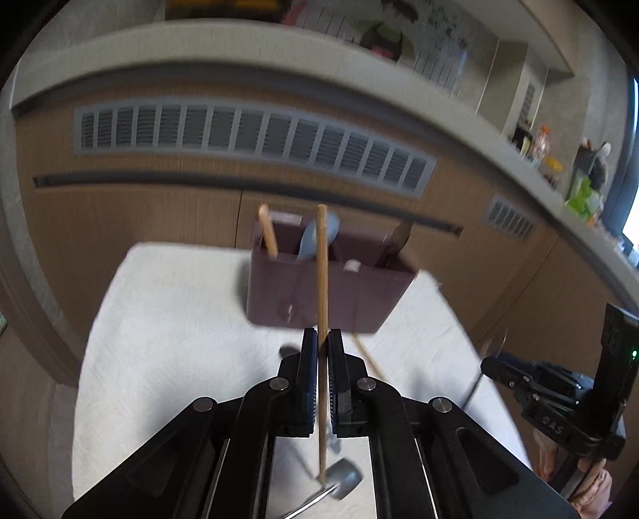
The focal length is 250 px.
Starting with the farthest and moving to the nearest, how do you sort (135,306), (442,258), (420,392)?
(442,258) → (420,392) → (135,306)

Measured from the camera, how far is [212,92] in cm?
22.5

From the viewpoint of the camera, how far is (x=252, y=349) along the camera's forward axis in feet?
0.828

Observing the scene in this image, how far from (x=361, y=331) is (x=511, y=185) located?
0.470 metres

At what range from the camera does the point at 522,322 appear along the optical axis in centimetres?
59.8

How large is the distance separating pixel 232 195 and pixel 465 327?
0.866 metres

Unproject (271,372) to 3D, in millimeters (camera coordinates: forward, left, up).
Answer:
(237, 51, -107)

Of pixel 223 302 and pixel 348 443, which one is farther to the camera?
pixel 223 302

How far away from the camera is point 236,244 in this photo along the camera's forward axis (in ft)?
1.238

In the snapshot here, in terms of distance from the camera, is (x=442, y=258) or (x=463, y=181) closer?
(x=463, y=181)

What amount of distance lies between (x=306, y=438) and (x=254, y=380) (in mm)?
78

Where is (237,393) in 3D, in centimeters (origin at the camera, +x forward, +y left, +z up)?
(20.8, 8.0, -12.0)

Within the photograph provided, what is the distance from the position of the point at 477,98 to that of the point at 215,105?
1129 mm

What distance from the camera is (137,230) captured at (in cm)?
31.4

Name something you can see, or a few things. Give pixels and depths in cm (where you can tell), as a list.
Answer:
- maroon caddy (331, 295)
- white cloth (167, 339): 22.3 cm

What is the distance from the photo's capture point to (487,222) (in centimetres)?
46.0

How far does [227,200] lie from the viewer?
32.9 cm

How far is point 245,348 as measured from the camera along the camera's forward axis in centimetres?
25.1
